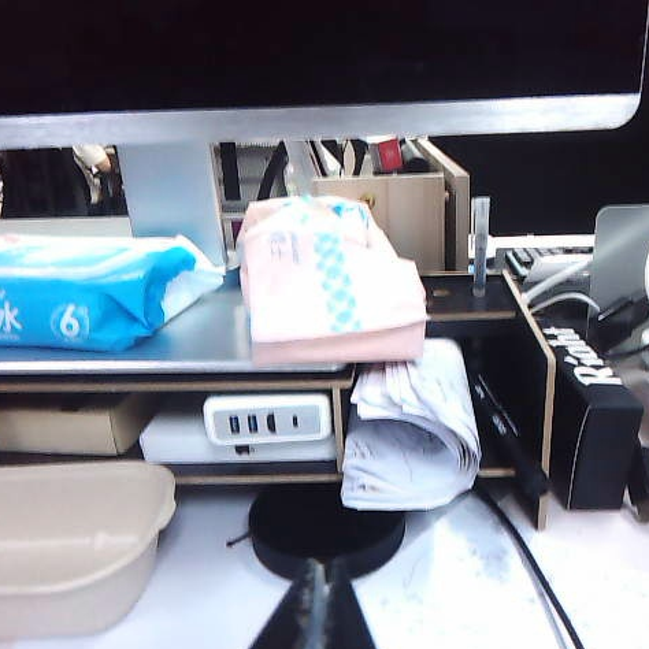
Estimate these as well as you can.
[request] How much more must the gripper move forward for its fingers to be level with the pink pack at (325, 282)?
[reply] 26.4 cm
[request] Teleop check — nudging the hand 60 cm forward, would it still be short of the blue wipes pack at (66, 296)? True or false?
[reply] False
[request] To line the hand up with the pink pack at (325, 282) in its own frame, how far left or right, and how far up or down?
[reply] Left: 3.3 cm; down: 8.8 cm
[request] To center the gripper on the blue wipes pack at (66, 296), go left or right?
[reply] Left
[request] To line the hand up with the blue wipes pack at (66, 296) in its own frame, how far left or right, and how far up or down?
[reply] Left: 19.1 cm; down: 10.1 cm
